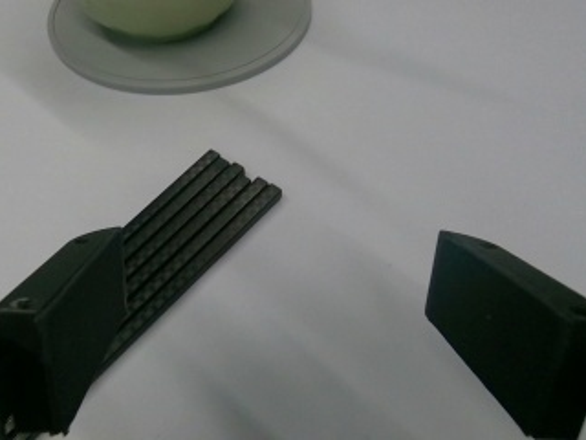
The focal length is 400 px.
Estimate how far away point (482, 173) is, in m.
0.174
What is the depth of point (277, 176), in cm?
17.5
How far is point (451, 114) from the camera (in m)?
0.194
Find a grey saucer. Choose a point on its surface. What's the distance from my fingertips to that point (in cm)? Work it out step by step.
Where the fingertips would meet: at (268, 243), depth: about 11.2 cm
Grey saucer: at (253, 37), depth: about 22.2 cm
Forward = object depth - fingertip depth = 22.2 - 11.2 = 11.0 cm
Right of the fingertips: about 0.0 cm
Down from the fingertips: about -10.8 cm
Distance = sqrt(forward^2 + right^2 + down^2) = sqrt(11.0^2 + 0.0^2 + (-10.8)^2) = 15.4 cm
